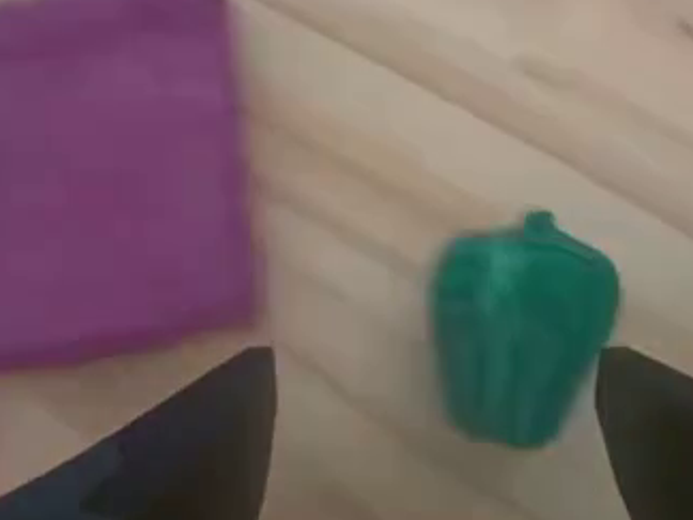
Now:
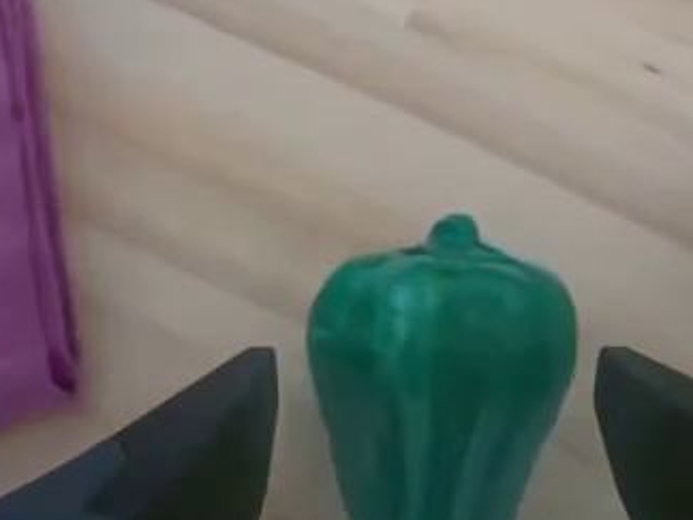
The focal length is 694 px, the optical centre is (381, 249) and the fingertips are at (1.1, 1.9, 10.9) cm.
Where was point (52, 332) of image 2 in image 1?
[246, 267]
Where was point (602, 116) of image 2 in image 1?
[661, 148]
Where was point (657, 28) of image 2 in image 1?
out of view
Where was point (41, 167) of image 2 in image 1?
[240, 150]
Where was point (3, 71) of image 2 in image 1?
[221, 83]
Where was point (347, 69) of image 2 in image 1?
[464, 97]
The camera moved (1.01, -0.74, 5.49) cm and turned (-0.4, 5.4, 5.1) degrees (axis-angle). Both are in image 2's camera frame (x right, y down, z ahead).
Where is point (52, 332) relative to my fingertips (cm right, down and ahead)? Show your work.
Same point in image 1: (246, 267)
Lens distortion: small
Without the rotation = (246, 267) rotated by (0.4, -5.4, -5.1) degrees = (179, 278)
Parallax in x = 179 - 52 = 127 px
Pixels from centre = 179 - 381 = -202 px
Depth = (focal length * move right - pixels from centre * move ahead) / parallax = (694 * 1.01 - (-202) * 5.49) / 127 = (700.94 - (-1108.98)) / 127 = 1809.92 / 127 = 14.3 cm
Right of the camera = (x - centre x) * depth / focal length = (52 - 381) * 14.3 / 694 = -6.8 cm
Down from the camera = (y - centre y) * depth / focal length = (332 - 249) * 14.3 / 694 = 1.7 cm
Offset = (right, down, depth) - fingertips = (-6.8, 1.7, 14.3) - (1.1, 1.9, 10.9) = (-7.9, -0.2, 3.4) cm
Between the fingers? no
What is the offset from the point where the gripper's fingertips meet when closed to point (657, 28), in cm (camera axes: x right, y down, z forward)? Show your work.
Same point in image 1: out of view, so can't triangulate
Depth ~ 17.9 cm
Right of the camera = (x - centre x) * depth / focal length = (657 - 381) * 17.9 / 694 = 7.1 cm
Down from the camera = (y - centre y) * depth / focal length = (28 - 249) * 17.9 / 694 = -5.7 cm
Offset = (right, down, depth) - fingertips = (7.1, -5.7, 17.9) - (1.1, 1.9, 10.9) = (6.0, -7.6, 7.0) cm
Between the fingers? no
